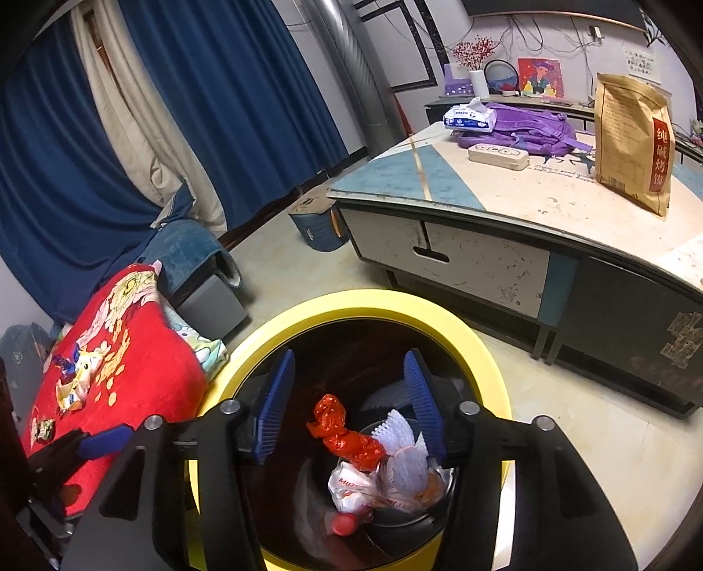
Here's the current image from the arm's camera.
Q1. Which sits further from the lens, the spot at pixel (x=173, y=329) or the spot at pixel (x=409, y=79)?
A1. spot at pixel (x=409, y=79)

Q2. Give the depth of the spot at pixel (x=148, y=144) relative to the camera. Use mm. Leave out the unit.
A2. 1134

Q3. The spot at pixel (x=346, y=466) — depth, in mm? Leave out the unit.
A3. 332

